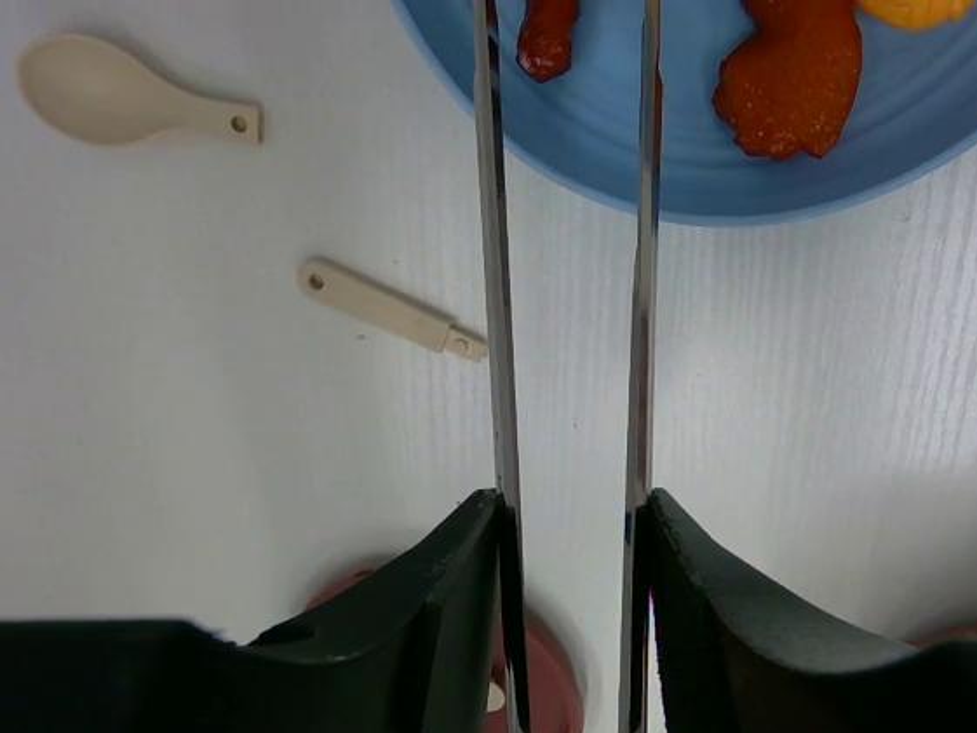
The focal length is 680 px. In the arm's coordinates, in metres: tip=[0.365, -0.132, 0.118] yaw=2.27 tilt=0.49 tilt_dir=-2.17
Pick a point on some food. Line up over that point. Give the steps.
Food: pixel (788, 87)
Spot straight below the gripper: (615, 361)
Gap right in the picture ≈ 0.048 m
Gap up in the picture ≈ 0.086 m
Picture right, in the arm's axes = (cos(yaw), sin(yaw)) = (cos(2.27), sin(2.27)) = (-0.644, 0.765)
Picture up, in the arm's axes = (-sin(yaw), cos(yaw)) = (-0.765, -0.644)
Move = gap right × picture right + gap up × picture up = 0.048 × (-0.644, 0.765) + 0.086 × (-0.765, -0.644) = (-0.097, -0.019) m
Target = tip + move = (0.365, -0.132) + (-0.097, -0.019) = (0.268, -0.151) m
Length of the move = √((-0.097)² + (-0.019)²) = 0.099 m
Already lined up (within 0.02 m)? 0.099 ≥ 0.02, so no
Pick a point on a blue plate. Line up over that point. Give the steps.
Blue plate: pixel (937, 87)
Spot straight below the gripper: (615, 361)
Gap right in the picture ≈ 0.088 m
Gap up in the picture ≈ 0.086 m
Picture right, in the arm's axes = (cos(yaw), sin(yaw)) = (cos(2.27), sin(2.27)) = (-0.644, 0.765)
Picture up, in the arm's axes = (-sin(yaw), cos(yaw)) = (-0.765, -0.644)
Move = gap right × picture right + gap up × picture up = 0.088 × (-0.644, 0.765) + 0.086 × (-0.765, -0.644) = (-0.122, 0.012) m
Target = tip + move = (0.365, -0.132) + (-0.122, 0.012) = (0.243, -0.120) m
Length of the move = √((-0.122)² + 0.012²) = 0.123 m
Already lined up (within 0.02 m)? 0.123 ≥ 0.02, so no
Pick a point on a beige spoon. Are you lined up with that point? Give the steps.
Beige spoon: pixel (87, 87)
Spot straight below the gripper: (615, 361)
Gap right in the picture ≈ -0.172 m
Gap up in the picture ≈ 0.092 m
Picture right, in the arm's axes = (cos(yaw), sin(yaw)) = (cos(2.27), sin(2.27)) = (-0.644, 0.765)
Picture up, in the arm's axes = (-sin(yaw), cos(yaw)) = (-0.765, -0.644)
Move = gap right × picture right + gap up × picture up = -0.172 × (-0.644, 0.765) + 0.092 × (-0.765, -0.644) = (0.040, -0.191) m
Target = tip + move = (0.365, -0.132) + (0.040, -0.191) = (0.405, -0.323) m
Length of the move = √(0.040² + (-0.191)²) = 0.195 m
Lined up (within 0.02 m)? 0.195 ≥ 0.02, so no
